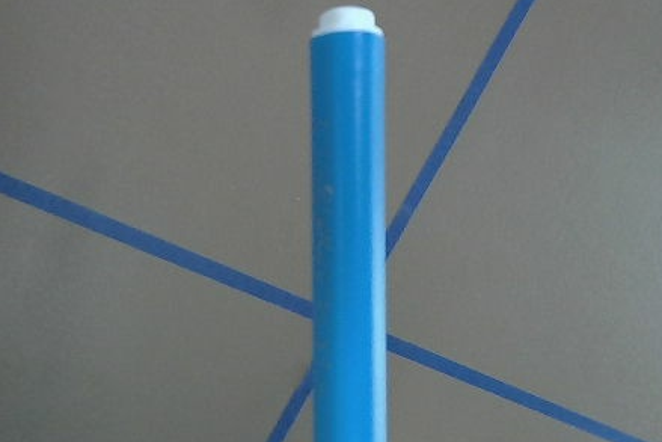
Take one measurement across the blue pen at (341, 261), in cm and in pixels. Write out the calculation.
Actual size ≈ 1.3 cm
Endpoints: (314, 262), (383, 261)
Size in the image = √((383 − 314)² + (262 − 261)²) = 69 px
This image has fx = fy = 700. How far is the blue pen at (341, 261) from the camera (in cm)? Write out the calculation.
Depth = focal length × actual size / size in the image = 700 × 1.3 / 69 = 13.2 cm
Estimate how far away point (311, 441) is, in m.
0.430
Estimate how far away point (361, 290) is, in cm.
13.3
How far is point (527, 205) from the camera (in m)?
0.432
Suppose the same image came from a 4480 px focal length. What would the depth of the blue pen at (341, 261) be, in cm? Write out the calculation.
Depth = focal length × actual size / size in the image = 4480 × 1.3 / 69 = 84.4 cm
